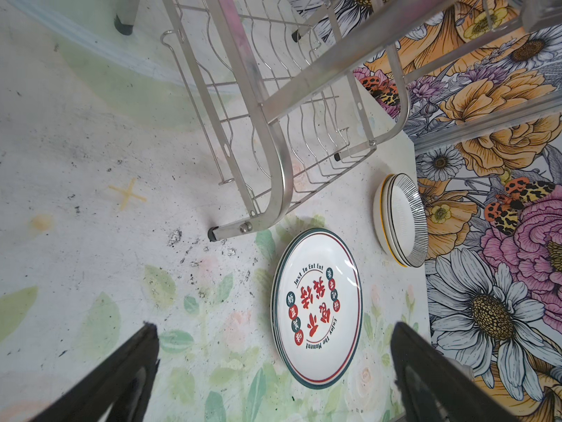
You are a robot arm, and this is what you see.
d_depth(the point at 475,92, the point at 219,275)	0.369 m
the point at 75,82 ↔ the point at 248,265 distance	0.245 m
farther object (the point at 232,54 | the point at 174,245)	the point at 174,245
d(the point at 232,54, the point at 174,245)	0.182 m
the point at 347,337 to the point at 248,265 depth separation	0.077 m
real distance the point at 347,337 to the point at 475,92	0.697 m
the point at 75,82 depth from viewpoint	0.207 m
